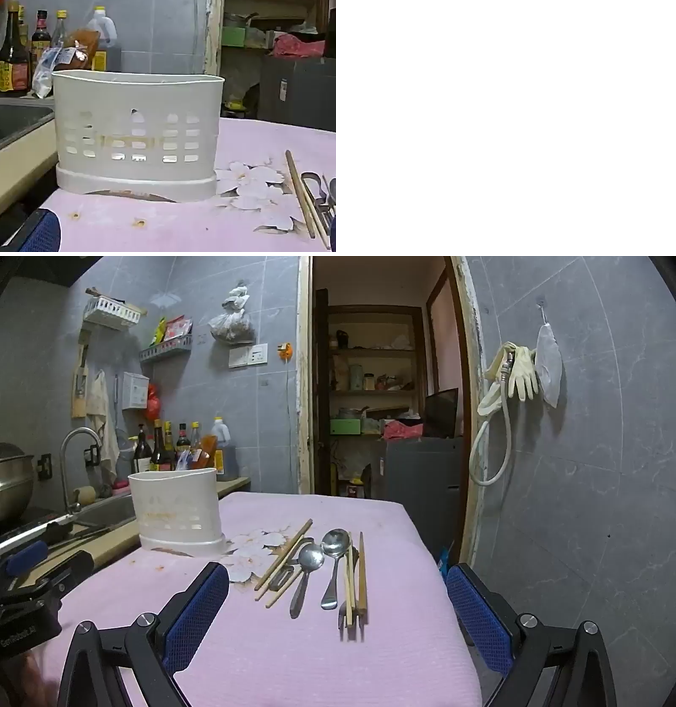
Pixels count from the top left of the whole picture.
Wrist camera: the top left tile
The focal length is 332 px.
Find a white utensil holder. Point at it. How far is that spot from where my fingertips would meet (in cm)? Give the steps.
Where the fingertips would meet: pixel (191, 205), depth ≈ 13.1 cm
White utensil holder: pixel (139, 133), depth ≈ 32.9 cm
Ahead = object depth − fingertip depth = 32.9 − 13.1 = 19.8 cm
Right of the fingertips ≈ -5.2 cm
Down from the fingertips ≈ -2.0 cm
Distance = √(ahead² + right² + down²) = √(19.8² + (-5.2)² + (-2.0)²) = 20.6 cm
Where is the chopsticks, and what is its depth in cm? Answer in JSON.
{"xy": [306, 200], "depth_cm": 35.8}
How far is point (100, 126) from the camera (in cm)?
32.9
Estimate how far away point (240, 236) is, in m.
0.277
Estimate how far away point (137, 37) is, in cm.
97.3
